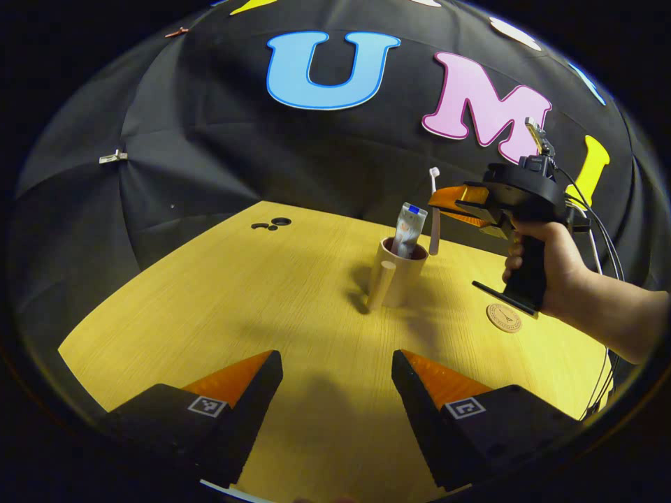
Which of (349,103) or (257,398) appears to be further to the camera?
(349,103)

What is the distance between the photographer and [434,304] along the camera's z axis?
35.7 cm

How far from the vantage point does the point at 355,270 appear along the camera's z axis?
1.359 feet

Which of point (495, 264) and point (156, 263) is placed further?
point (495, 264)

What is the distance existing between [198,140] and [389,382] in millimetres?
771

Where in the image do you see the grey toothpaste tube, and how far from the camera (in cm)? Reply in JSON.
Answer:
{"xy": [409, 230], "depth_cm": 31.1}

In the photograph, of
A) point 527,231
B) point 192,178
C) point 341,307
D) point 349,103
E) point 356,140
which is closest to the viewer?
point 527,231

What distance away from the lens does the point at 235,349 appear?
0.746 feet

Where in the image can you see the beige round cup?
(398, 274)

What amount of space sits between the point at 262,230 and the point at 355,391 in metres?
0.422

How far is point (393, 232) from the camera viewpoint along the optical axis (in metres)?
0.593

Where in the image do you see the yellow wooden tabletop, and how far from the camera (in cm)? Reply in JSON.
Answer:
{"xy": [228, 300], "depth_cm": 29.7}

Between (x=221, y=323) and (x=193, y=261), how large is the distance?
0.174 metres

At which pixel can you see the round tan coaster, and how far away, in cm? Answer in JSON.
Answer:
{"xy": [504, 317], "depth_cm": 33.2}

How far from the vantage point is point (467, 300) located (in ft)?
1.238

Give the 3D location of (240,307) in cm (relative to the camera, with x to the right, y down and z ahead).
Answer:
(-13.6, 8.9, 29.1)

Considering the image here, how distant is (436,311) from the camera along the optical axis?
0.342m

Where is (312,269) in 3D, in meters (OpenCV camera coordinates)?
(-0.042, 0.036, 0.399)

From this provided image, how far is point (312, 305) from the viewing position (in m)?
0.319

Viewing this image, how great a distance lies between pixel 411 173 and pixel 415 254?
0.934 feet

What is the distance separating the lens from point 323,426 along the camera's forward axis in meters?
0.159
